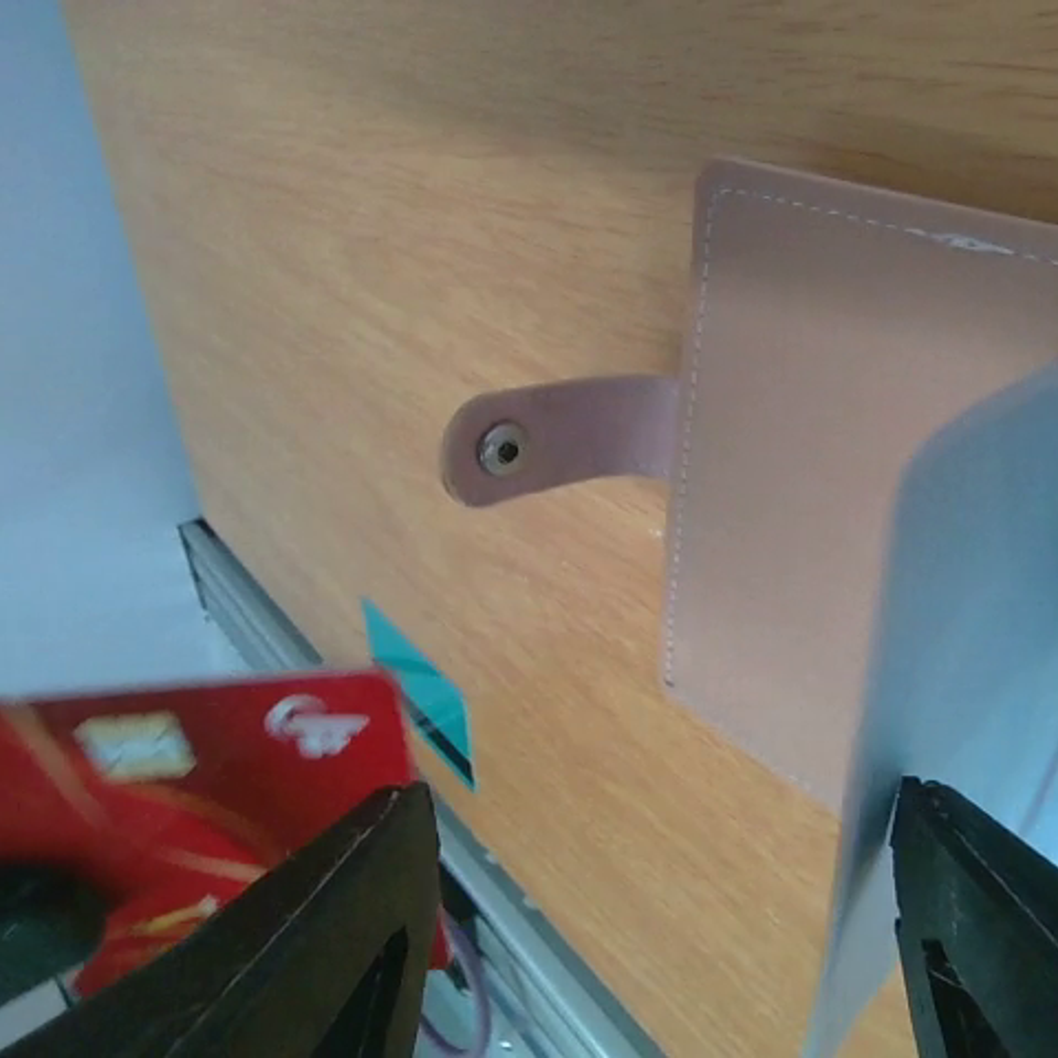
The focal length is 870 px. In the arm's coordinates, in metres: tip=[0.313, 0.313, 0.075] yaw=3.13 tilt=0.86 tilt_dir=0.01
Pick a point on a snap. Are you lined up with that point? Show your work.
Snap: pixel (501, 450)
Where the gripper would land if it went straight down: (984, 622)
Offset right in the image ~ -0.071 m
Offset up in the image ~ 0.017 m
Image right, in the arm's axes = (cos(yaw), sin(yaw)) = (cos(3.13), sin(3.13)) = (-1.000, 0.012)
Image up, in the arm's axes = (-sin(yaw), cos(yaw)) = (-0.012, -1.000)
Move = offset right * image right + offset up * image up = -0.071 * (-1.000, 0.012) + 0.017 * (-0.012, -1.000) = (0.071, -0.018) m
Goal = tip + move = (0.313, 0.313) + (0.071, -0.018) = (0.384, 0.295) m
Length of the move = sqrt(0.071**2 + (-0.018)**2) = 0.073 m
Lined up (within 0.02 m)? 0.073 >= 0.02, so no
